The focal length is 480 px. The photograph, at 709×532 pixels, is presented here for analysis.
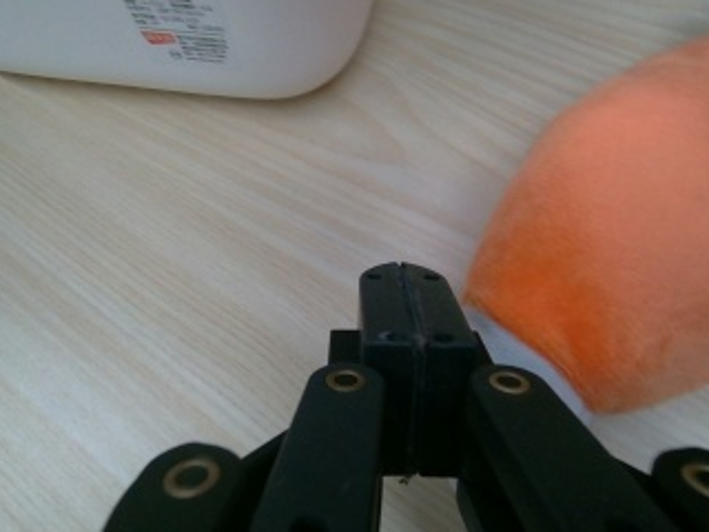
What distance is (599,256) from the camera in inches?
3.84

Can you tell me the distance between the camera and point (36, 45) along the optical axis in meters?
0.158

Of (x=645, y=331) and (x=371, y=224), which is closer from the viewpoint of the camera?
(x=645, y=331)

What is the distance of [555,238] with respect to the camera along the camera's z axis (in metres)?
0.103

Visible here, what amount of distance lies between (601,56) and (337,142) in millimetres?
104

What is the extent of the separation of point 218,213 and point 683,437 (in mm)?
153

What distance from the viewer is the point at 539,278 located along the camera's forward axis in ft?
0.338

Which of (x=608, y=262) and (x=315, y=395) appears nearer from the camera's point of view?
(x=315, y=395)

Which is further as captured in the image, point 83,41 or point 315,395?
point 83,41

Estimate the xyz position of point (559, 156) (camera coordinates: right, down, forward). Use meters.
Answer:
(0.048, -0.026, 0.113)

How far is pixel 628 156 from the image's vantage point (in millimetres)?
105

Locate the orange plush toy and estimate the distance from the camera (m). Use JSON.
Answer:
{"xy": [656, 209], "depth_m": 0.098}

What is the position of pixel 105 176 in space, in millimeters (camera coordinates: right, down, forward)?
(-89, -32, 170)

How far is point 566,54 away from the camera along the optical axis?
0.594 feet

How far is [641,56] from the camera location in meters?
0.179

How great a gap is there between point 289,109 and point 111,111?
0.068 metres

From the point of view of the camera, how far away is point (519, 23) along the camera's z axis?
0.188 metres
